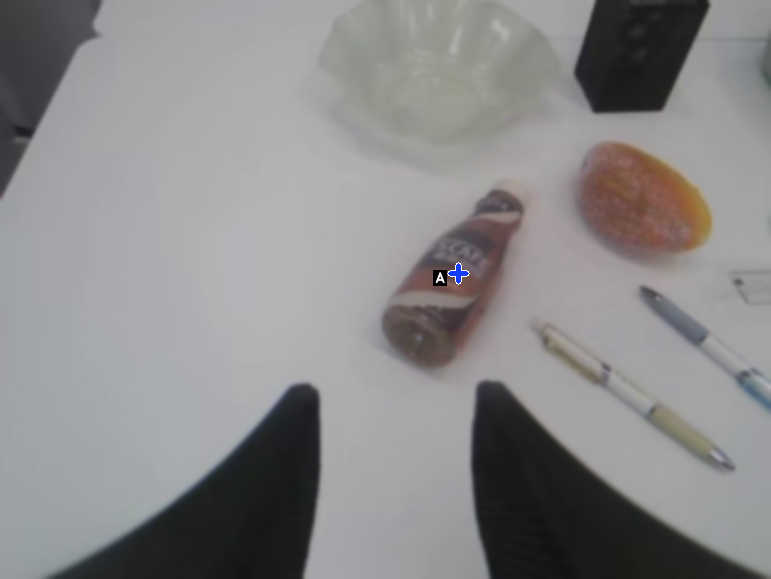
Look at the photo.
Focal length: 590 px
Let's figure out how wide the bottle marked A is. That'd be about 5.3 centimeters.
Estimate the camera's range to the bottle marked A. The bottle marked A sits about 38.7 centimeters away.
